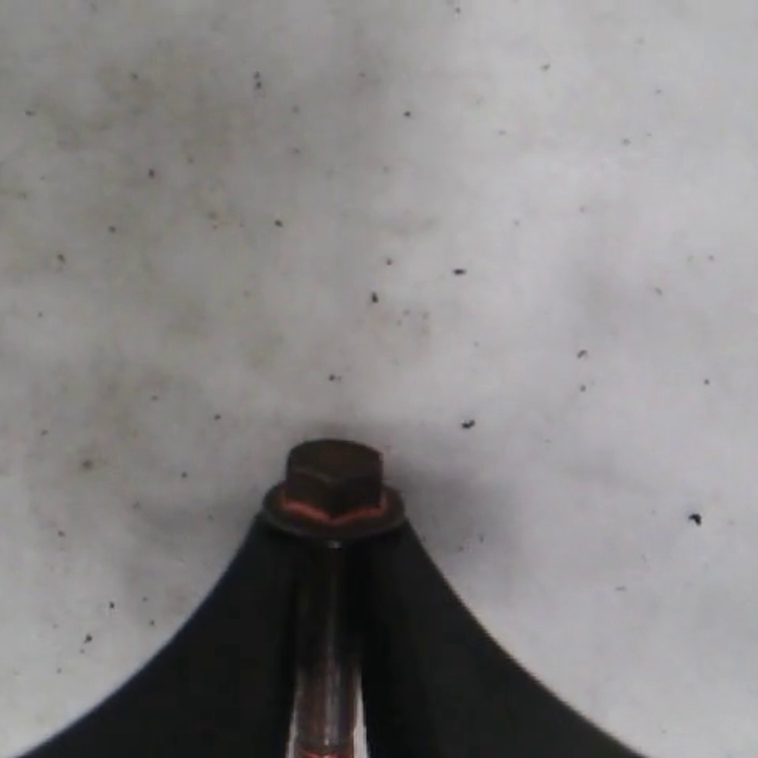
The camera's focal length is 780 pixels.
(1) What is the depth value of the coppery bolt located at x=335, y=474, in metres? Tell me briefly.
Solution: Along the camera's viewing axis, the coppery bolt located at x=335, y=474 is 0.109 m out.
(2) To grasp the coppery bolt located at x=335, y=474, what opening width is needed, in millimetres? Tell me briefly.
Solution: In reality, the coppery bolt located at x=335, y=474 is 14 mm wide.
